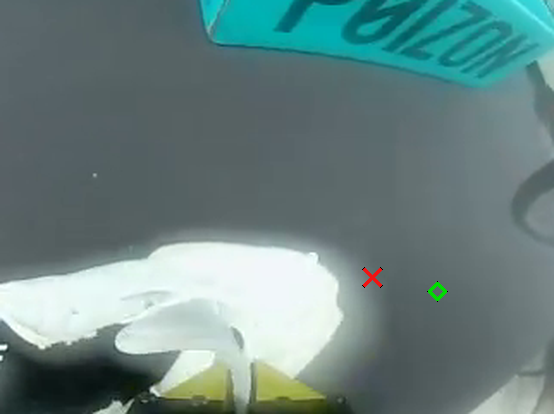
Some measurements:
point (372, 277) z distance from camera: 29.7 cm
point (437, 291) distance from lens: 32.8 cm
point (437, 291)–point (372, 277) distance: 8.8 cm
